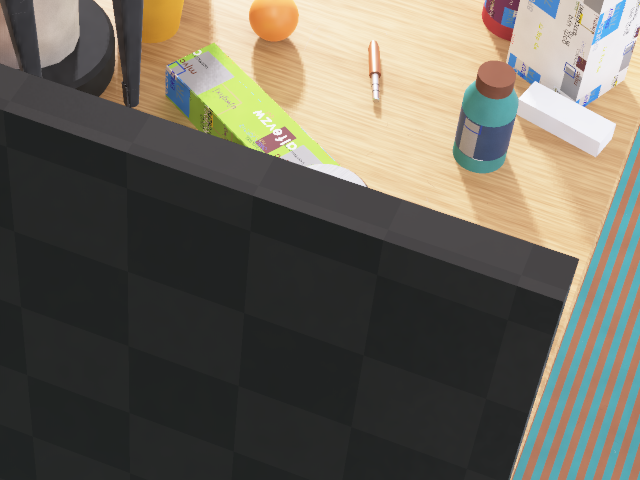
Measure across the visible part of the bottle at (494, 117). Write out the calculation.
True size ≈ 4.3 cm
Opposite edges: (460, 110), (513, 122)
Size in the image = √((513 − 460)² + (122 − 110)²) = 54 px
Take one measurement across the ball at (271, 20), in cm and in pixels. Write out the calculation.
True size ≈ 4.1 cm
Opposite edges: (249, 20), (297, 20)
Size in the image = 297 − 249 = 48 px
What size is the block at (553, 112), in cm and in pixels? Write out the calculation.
True size ≈ 8.1 cm
Opposite edges: (522, 95), (608, 142)
Size in the image = √((608 − 522)² + (142 − 95)²) = 98 px
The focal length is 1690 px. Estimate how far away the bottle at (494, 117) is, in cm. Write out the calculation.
Depth = focal length × true size ÷ size in the image = 1690 × 4.3 ÷ 54 = 134.6 cm
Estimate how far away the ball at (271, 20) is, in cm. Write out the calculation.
Depth = focal length × true size ÷ size in the image = 1690 × 4.1 ÷ 48 = 144.4 cm
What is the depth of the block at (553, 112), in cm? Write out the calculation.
Depth = focal length × true size ÷ size in the image = 1690 × 8.1 ÷ 98 = 139.7 cm
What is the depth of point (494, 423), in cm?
61.7
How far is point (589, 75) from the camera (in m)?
1.401
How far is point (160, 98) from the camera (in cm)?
140.3
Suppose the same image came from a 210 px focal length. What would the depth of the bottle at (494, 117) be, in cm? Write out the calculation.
Depth = focal length × true size ÷ size in the image = 210 × 4.3 ÷ 54 = 16.7 cm
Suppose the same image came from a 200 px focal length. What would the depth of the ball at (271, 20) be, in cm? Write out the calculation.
Depth = focal length × true size ÷ size in the image = 200 × 4.1 ÷ 48 = 17.1 cm
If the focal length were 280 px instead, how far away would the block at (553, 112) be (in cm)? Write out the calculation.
Depth = focal length × true size ÷ size in the image = 280 × 8.1 ÷ 98 = 23.1 cm
